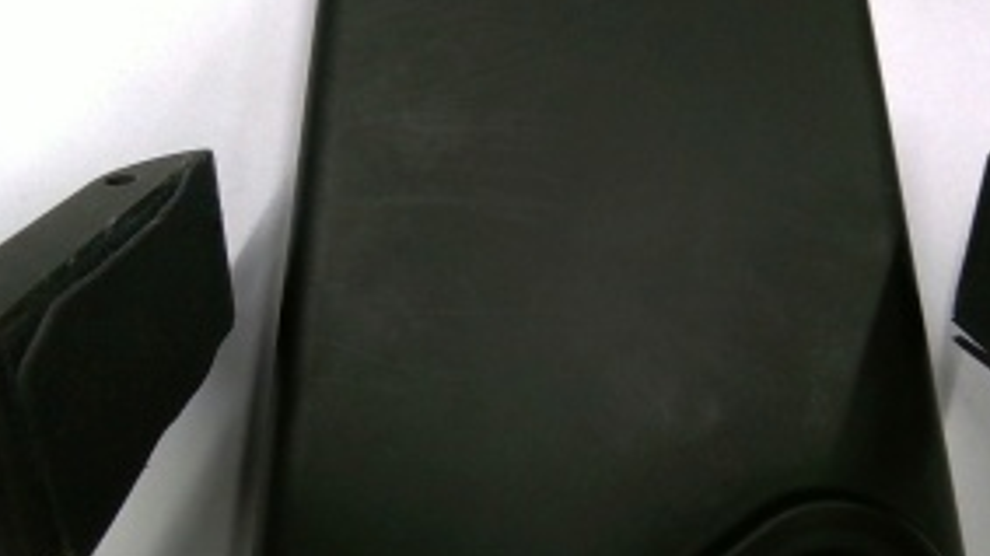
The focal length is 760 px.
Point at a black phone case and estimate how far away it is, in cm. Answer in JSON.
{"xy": [610, 410], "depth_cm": 8.6}
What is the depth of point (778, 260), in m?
0.09
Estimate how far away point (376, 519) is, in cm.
8.1
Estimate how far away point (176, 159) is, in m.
0.08
